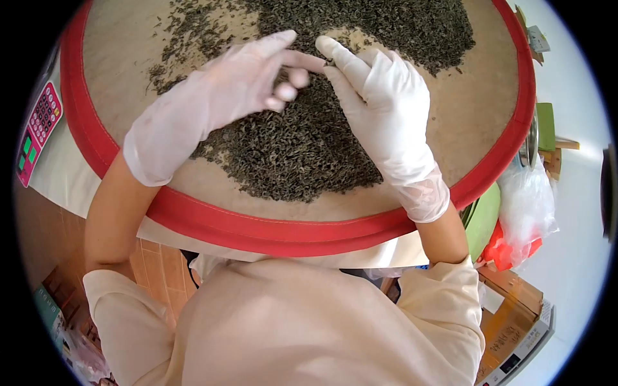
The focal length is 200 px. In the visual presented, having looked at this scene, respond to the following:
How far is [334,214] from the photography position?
275 millimetres

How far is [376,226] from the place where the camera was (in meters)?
0.27

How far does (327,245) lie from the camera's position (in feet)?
0.83

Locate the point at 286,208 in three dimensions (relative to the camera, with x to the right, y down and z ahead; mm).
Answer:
(-38, 19, 257)

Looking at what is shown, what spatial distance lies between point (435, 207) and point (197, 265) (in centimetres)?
47.6

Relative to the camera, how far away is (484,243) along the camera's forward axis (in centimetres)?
45.1

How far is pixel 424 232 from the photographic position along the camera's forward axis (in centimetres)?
23.9

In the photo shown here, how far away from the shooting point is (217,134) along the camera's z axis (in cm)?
22.1

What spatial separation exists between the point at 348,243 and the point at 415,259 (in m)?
0.25

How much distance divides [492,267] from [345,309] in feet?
3.20

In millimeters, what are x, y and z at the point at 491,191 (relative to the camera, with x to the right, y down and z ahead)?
(500, -8, 399)

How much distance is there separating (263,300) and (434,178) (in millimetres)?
235

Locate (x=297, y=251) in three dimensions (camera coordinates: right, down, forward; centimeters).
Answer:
(-2.3, 7.2, 24.3)

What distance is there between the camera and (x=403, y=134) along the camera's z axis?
0.14 meters

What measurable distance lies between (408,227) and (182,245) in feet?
1.15

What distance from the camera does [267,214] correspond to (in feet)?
0.81

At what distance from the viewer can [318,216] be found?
26.9 centimetres
